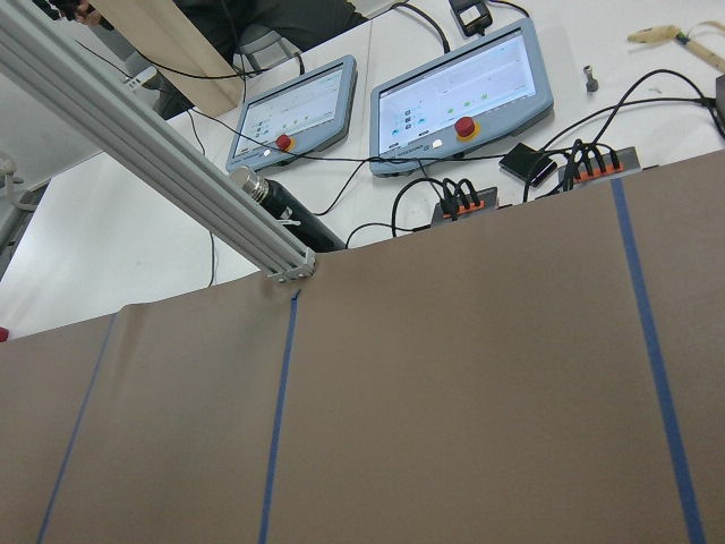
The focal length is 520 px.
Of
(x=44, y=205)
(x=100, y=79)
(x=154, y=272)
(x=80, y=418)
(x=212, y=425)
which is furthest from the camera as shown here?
(x=44, y=205)

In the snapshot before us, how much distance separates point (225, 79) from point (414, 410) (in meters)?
0.997

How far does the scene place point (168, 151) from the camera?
0.513 metres

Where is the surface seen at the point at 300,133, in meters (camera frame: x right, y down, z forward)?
(-0.123, -0.267, 1.020)

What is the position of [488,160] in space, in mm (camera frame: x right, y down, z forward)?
(184, -162, 771)

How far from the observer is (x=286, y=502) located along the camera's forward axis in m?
0.551

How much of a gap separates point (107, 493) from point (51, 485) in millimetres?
134

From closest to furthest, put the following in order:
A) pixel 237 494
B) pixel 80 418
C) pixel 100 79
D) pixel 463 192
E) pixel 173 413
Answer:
pixel 100 79, pixel 237 494, pixel 173 413, pixel 463 192, pixel 80 418

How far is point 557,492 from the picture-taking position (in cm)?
42.6

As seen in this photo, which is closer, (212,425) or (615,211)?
(615,211)

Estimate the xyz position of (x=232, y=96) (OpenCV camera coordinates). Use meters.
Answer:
(-0.313, -0.415, 1.252)

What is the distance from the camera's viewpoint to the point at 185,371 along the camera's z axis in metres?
0.736

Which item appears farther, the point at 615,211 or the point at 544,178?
the point at 544,178

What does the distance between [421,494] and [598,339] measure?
8.41 inches

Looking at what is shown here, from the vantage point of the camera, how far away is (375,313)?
2.009 feet

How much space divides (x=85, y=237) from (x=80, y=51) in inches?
40.24

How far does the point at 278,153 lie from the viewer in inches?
40.22

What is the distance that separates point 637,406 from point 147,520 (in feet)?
1.854

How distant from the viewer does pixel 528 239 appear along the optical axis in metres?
0.555

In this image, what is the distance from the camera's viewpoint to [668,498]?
0.386 meters

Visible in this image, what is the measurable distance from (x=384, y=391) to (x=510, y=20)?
0.697 meters

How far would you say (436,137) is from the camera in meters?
0.814

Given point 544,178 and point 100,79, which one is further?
point 544,178
